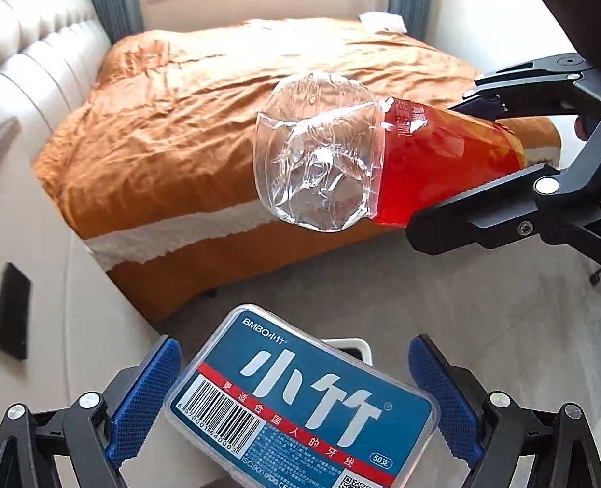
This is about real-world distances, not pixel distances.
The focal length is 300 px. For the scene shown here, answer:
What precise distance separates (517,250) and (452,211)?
1.359 m

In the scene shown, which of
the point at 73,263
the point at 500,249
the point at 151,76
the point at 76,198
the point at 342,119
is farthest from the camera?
the point at 500,249

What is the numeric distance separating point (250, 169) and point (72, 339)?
441mm

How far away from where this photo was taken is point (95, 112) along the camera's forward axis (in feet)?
2.274

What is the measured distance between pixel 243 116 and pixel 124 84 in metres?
0.666

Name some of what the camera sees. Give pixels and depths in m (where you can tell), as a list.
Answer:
- bottle (330, 155): 0.092 m
- box (354, 348)
- blue label (301, 421): 0.080 m

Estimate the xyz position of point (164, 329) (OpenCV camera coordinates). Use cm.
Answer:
(-42.7, 26.6, 83.9)

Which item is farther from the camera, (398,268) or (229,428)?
(398,268)

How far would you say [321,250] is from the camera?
87.6 centimetres

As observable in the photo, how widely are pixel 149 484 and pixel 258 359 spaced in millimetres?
296

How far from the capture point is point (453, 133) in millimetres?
88

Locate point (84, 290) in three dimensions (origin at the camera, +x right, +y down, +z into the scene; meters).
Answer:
(-0.258, 0.052, 0.284)

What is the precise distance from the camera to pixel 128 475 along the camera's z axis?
0.621ft

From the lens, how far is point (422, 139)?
8.7 centimetres

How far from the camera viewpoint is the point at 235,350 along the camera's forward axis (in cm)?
9.7

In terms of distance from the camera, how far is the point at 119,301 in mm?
391

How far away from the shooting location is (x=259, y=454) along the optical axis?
0.074 meters

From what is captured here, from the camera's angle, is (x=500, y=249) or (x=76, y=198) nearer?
(x=76, y=198)
